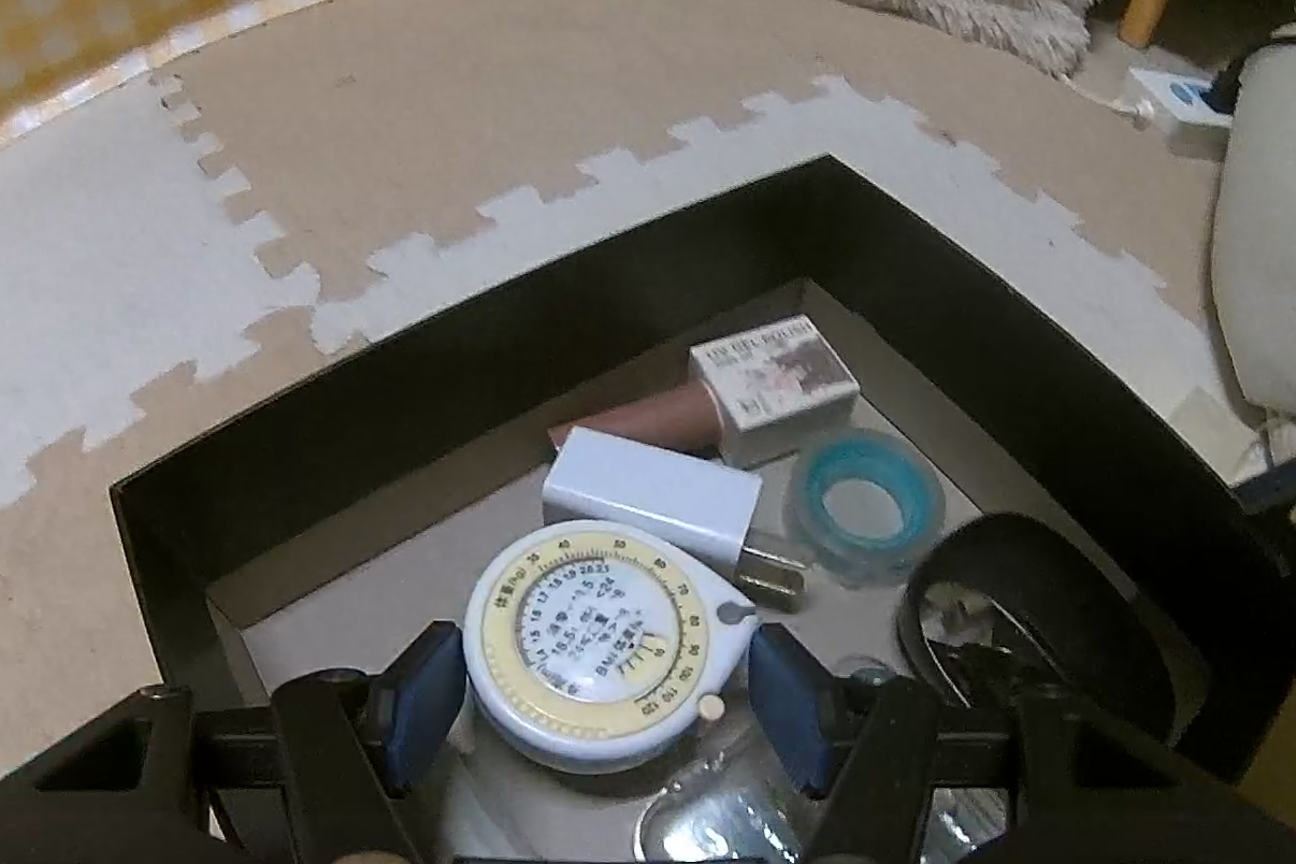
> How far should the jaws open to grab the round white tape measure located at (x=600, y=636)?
Somewhere near 0.050 meters.
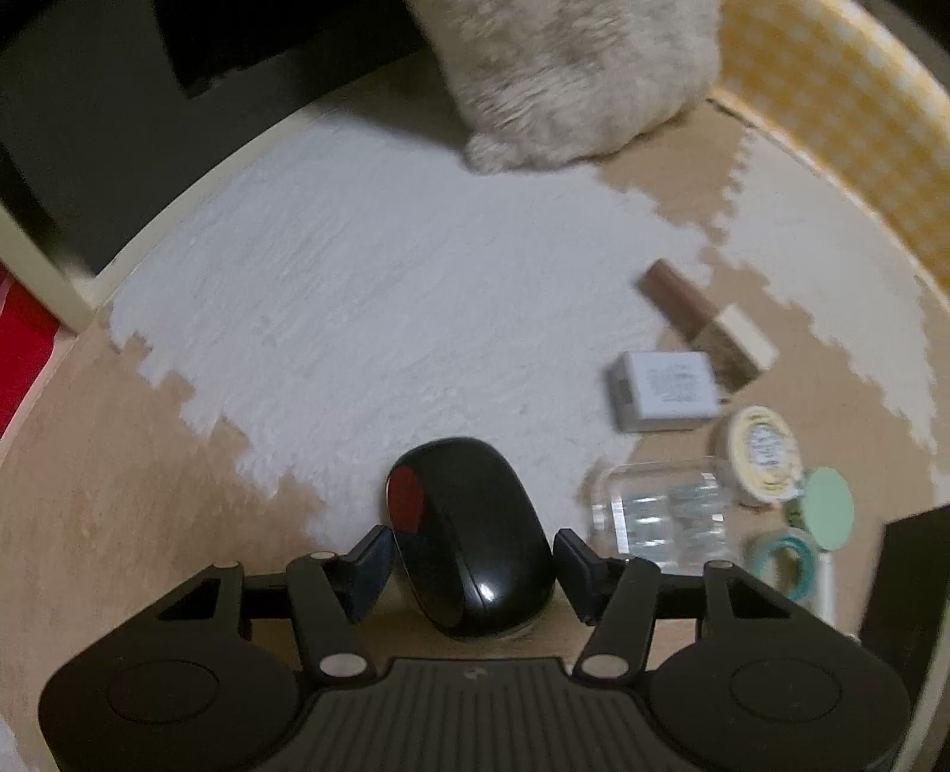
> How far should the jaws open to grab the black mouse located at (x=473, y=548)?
Somewhere near 0.048 meters.
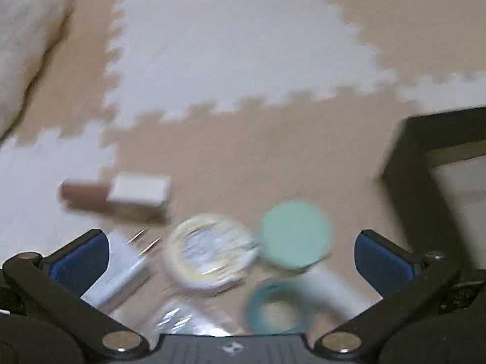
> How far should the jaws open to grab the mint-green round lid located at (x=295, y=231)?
Somewhere near 0.048 meters.
